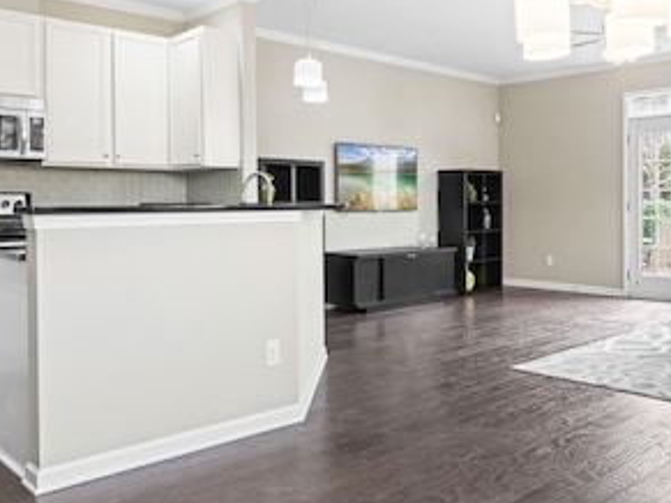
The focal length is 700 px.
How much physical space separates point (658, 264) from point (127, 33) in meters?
6.22

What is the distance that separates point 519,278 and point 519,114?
7.24 ft

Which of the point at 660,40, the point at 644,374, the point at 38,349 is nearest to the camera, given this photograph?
the point at 38,349

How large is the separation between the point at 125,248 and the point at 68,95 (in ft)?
9.22

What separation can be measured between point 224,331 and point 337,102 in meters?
4.73

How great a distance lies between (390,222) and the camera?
8.19 metres

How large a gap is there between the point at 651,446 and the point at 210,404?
6.63 feet

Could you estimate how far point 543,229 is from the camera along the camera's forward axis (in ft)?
29.7

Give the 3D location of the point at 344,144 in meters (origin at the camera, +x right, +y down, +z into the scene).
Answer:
(0.11, -1.18, 7.61)

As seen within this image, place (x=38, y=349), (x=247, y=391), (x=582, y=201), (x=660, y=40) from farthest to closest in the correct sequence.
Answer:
1. (x=582, y=201)
2. (x=660, y=40)
3. (x=247, y=391)
4. (x=38, y=349)

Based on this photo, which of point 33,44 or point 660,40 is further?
point 660,40

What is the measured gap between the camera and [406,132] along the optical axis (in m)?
8.33

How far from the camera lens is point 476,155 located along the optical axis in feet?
30.2

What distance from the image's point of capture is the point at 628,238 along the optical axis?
8.21 meters

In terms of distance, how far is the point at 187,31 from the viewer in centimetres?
619

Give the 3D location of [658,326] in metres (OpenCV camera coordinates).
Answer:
(2.88, 0.66, 6.15)

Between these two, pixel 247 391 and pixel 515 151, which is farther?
pixel 515 151

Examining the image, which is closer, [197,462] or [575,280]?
[197,462]

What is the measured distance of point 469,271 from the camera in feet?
28.5

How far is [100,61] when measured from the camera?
5.48 metres

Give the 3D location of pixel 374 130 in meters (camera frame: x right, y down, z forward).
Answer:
(0.46, -1.39, 7.95)

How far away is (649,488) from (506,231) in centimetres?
691

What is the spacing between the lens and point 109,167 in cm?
565
